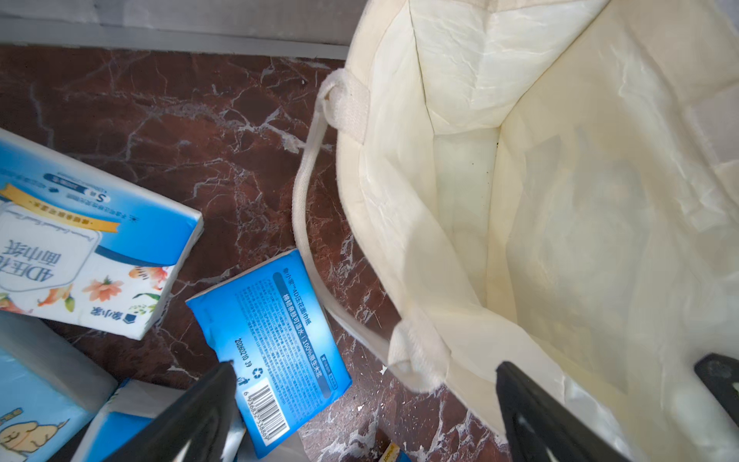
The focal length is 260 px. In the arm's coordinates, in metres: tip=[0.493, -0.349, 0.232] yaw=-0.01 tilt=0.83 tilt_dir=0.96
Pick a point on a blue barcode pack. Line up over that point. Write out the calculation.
Blue barcode pack: at (260, 318)
Spot straight below the gripper: (278, 325)
Gap right in the picture ≈ -0.014 m
Gap up in the picture ≈ 0.006 m
Picture right, in the arm's axes = (cos(yaw), sin(yaw)) = (cos(-0.01), sin(-0.01)) = (1.000, -0.010)
Picture up, in the arm's axes = (-sin(yaw), cos(yaw)) = (0.010, 1.000)
Move = gap right × picture right + gap up × picture up = -0.014 × (1.000, -0.010) + 0.006 × (0.010, 1.000) = (-0.014, 0.006) m
Target = tip + move = (0.493, -0.349) + (-0.014, 0.006) = (0.479, -0.343) m
Length of the move = √((-0.014)² + 0.006²) = 0.015 m
Lined up already (within 0.02 m)? 0.015 < 0.02, so yes
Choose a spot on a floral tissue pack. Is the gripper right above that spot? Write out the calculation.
Floral tissue pack: at (96, 239)
Spot straight below the gripper: (278, 325)
Gap right in the picture ≈ -0.117 m
Gap up in the picture ≈ 0.058 m
Picture right, in the arm's axes = (cos(yaw), sin(yaw)) = (cos(-0.01), sin(-0.01)) = (1.000, -0.010)
Picture up, in the arm's axes = (-sin(yaw), cos(yaw)) = (0.010, 1.000)
Move = gap right × picture right + gap up × picture up = -0.117 × (1.000, -0.010) + 0.058 × (0.010, 1.000) = (-0.116, 0.059) m
Target = tip + move = (0.493, -0.349) + (-0.116, 0.059) = (0.377, -0.290) m
Length of the move = √((-0.116)² + 0.059²) = 0.130 m
Lined up (within 0.02 m)? 0.130 ≥ 0.02, so no
